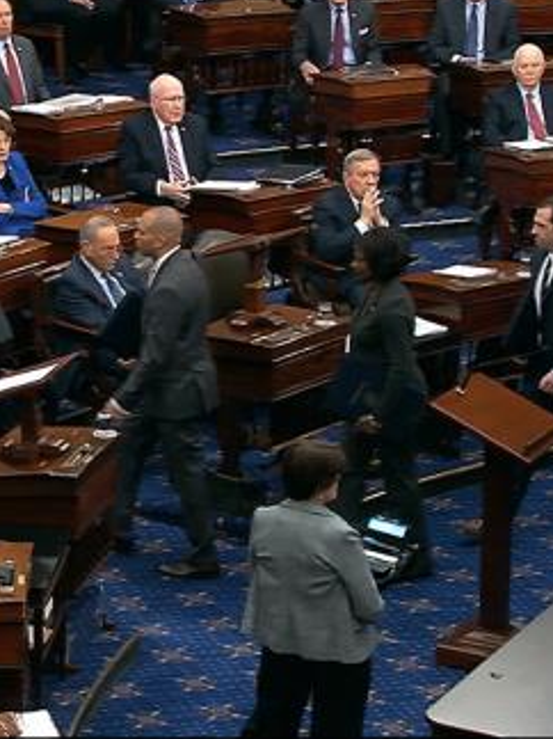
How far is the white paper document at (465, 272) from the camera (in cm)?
982.8
